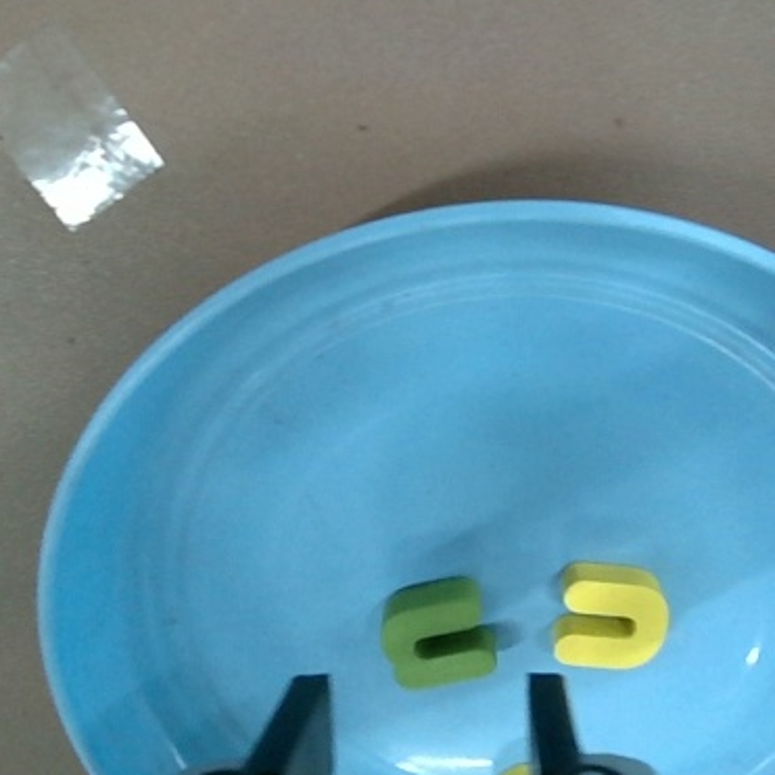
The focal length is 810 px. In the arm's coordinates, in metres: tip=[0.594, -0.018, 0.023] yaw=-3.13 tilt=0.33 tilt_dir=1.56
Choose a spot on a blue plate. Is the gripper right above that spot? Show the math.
Blue plate: at (496, 393)
Going straight down, the gripper lands at: (434, 657)
Offset right in the image ≈ 0.015 m
Offset up in the image ≈ 0.061 m
Image right, in the arm's axes = (cos(yaw), sin(yaw)) = (cos(-3.13), sin(-3.13)) = (-1.000, -0.012)
Image up, in the arm's axes = (-sin(yaw), cos(yaw)) = (0.012, -1.000)
Move = offset right * image right + offset up * image up = 0.015 * (-1.000, -0.012) + 0.061 * (0.012, -1.000) = (-0.014, -0.061) m
Goal = tip + move = (0.594, -0.018) + (-0.014, -0.061) = (0.580, -0.079) m
Distance to move = sqrt((-0.014)^2 + (-0.061)^2) = 0.063 m
Lined up (within 0.02 m)? 0.063 >= 0.02, so no
